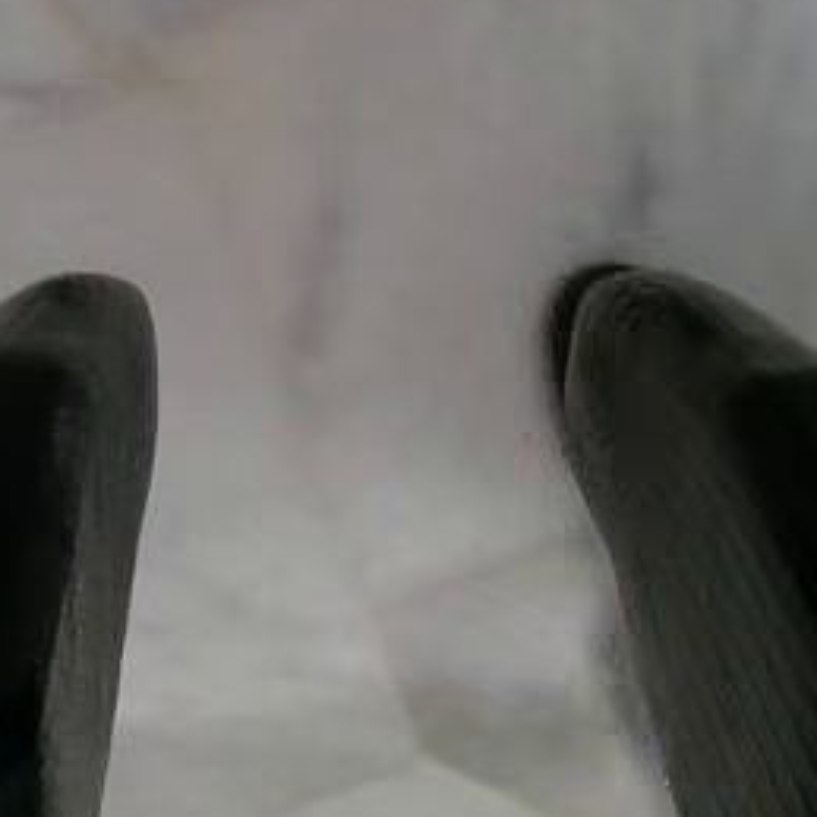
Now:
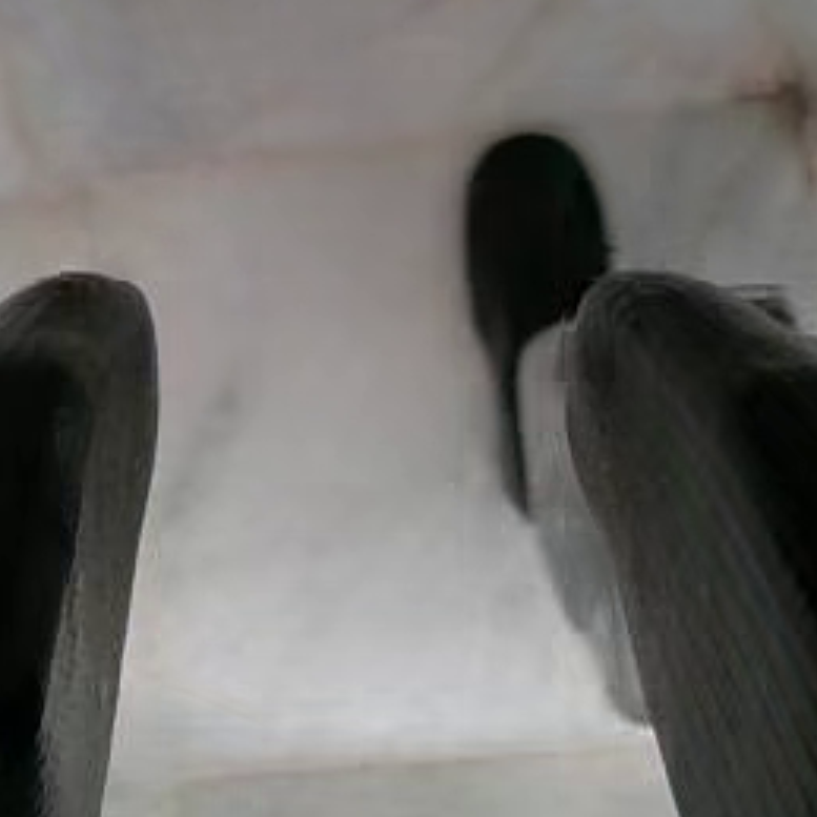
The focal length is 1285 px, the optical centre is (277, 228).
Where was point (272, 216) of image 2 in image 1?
[327, 32]
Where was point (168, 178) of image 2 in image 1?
[219, 22]
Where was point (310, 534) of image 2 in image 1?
[437, 328]
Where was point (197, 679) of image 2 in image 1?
[361, 499]
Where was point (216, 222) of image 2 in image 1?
[274, 52]
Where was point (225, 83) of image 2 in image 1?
out of view
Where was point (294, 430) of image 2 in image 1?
[398, 231]
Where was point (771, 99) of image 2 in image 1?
out of view
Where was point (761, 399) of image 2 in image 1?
on the gripper
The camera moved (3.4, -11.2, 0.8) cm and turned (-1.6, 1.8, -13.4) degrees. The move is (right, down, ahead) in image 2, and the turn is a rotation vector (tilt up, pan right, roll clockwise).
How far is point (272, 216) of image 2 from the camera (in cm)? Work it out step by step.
In image 1: (327, 32)
Lens distortion: small
Without the rotation = (327, 32) rotated by (1.6, -1.8, 13.4) degrees = (335, 8)
Shift in y = 8 - 216 = -208 px
Pixels from centre = 8 - 228 = -220 px
Depth = (focal length * move down - pixels from centre * move ahead) / shift = (1285 * (-11.2) - (-220) * 0.8) / (-208) = (-14392 - (-176)) / (-208) = -14216 / (-208) = 68.3 cm
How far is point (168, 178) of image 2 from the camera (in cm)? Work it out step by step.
In image 1: (219, 22)
Lens distortion: small
Without the rotation = (219, 22) rotated by (1.6, -1.8, 13.4) degrees = (232, -28)
Shift in y = -28 - 178 = -206 px
Pixels from centre = -28 - 228 = -256 px
Depth = (focal length * move down - pixels from centre * move ahead) / shift = (1285 * (-11.2) - (-256) * 0.8) / (-206) = (-14392 - (-204.8)) / (-206) = -14187.2 / (-206) = 68.9 cm
